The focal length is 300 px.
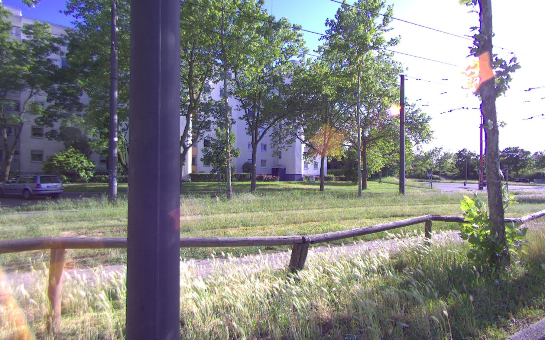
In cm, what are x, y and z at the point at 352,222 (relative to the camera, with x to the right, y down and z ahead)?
(229, 144, 851)

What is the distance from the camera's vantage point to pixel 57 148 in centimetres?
3594

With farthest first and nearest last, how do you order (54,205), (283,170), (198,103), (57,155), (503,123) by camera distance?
(283,170), (57,155), (198,103), (54,205), (503,123)

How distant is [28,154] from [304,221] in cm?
3918

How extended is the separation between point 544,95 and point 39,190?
30.6 m

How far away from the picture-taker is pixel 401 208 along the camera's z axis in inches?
454

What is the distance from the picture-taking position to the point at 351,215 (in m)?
9.84

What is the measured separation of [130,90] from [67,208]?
31.5ft

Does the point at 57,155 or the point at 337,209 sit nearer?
the point at 337,209

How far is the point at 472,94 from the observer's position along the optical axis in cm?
452

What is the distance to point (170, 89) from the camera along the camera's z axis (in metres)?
1.94

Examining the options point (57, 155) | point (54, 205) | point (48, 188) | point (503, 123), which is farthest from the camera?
point (57, 155)

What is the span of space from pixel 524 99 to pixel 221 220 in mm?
21588

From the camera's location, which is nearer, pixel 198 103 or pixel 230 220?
pixel 230 220

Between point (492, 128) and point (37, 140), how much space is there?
43390mm

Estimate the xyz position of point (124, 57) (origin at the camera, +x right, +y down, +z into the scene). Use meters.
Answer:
(-0.91, -0.66, 1.83)

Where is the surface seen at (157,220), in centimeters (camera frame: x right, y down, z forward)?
(-303, 130, 783)

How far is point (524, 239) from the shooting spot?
4.94 metres

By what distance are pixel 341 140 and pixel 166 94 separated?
34.8 metres

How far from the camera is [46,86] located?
1008 inches

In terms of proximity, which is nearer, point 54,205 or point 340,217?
point 340,217

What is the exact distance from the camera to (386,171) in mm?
67441

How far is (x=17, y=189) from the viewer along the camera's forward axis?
692 inches
